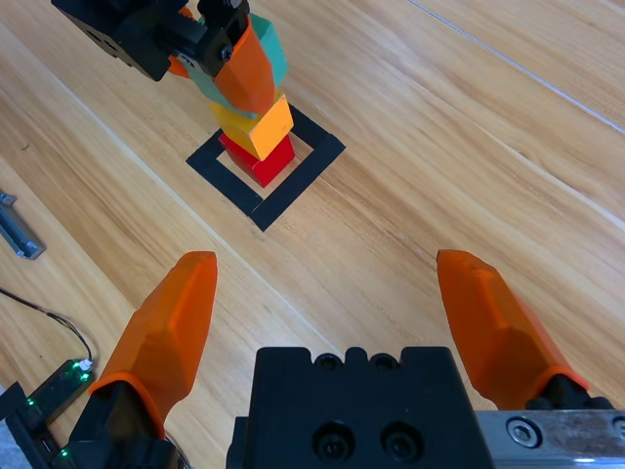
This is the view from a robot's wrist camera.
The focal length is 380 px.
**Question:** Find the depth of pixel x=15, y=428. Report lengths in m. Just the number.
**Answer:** 0.285

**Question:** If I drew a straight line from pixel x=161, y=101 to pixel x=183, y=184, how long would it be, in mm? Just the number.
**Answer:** 93

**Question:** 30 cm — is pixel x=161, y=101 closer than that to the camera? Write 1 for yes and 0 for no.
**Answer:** 0

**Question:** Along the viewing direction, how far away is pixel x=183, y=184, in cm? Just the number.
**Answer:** 34.1

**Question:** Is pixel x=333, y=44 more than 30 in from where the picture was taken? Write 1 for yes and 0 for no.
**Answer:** 0

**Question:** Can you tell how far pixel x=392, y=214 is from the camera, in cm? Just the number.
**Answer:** 31.3

